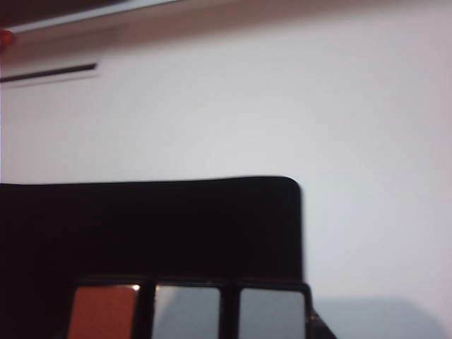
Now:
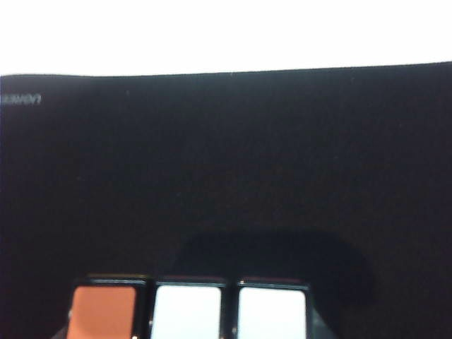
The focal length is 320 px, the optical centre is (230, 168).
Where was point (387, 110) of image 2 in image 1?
[177, 210]
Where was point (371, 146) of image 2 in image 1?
[159, 235]
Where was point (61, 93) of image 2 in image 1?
[6, 192]
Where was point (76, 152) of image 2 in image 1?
[1, 234]
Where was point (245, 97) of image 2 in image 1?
[104, 199]
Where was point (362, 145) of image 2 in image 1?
[154, 235]
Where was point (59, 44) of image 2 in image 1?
[17, 156]
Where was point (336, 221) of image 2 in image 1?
hidden
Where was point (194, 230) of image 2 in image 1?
[45, 289]
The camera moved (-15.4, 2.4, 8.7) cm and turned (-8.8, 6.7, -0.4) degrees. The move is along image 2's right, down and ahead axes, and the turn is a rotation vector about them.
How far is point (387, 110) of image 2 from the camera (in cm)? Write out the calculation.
Match in image 1: (177, 210)
Lens distortion: small
Without the rotation = (177, 210) rotated by (8.8, -6.7, 0.4) degrees = (138, 161)
Parallax in x = 138 - 387 = -249 px
Pixels from centre = 138 - 230 = -92 px
Depth = (focal length * move right - pixels from centre * move ahead) / parallax = (320 * (-15.4) - (-92) * 8.7) / (-249) = (-4928 - (-800.4)) / (-249) = -4127.6 / (-249) = 16.6 cm
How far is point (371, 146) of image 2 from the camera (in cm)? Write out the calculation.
Match in image 1: (159, 235)
Lens distortion: small
Without the rotation = (159, 235) rotated by (8.8, -6.7, 0.4) degrees = (120, 186)
Parallax in x = 120 - 371 = -251 px
Pixels from centre = 120 - 230 = -110 px
Depth = (focal length * move right - pixels from centre * move ahead) / parallax = (320 * (-15.4) - (-110) * 8.7) / (-251) = (-4928 - (-957)) / (-251) = -3971 / (-251) = 15.8 cm
